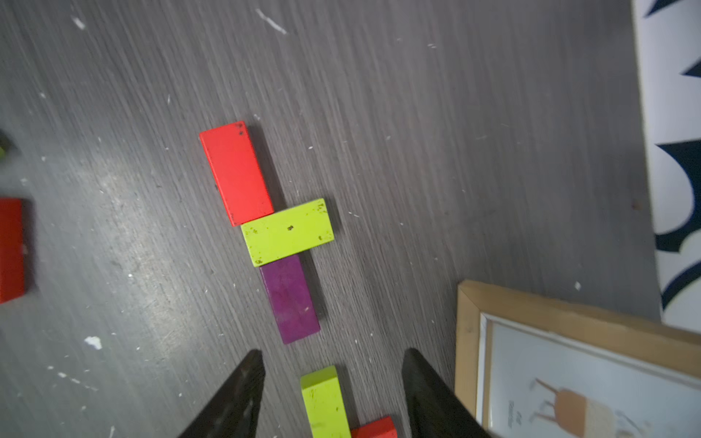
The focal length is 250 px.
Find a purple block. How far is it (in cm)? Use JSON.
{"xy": [283, 274], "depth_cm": 17.6}
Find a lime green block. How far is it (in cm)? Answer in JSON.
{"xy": [293, 230], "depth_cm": 17.4}
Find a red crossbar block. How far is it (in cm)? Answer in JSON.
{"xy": [227, 145], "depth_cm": 16.2}
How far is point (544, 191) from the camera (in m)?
0.23
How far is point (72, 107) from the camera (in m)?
0.15
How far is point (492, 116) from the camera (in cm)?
21.3
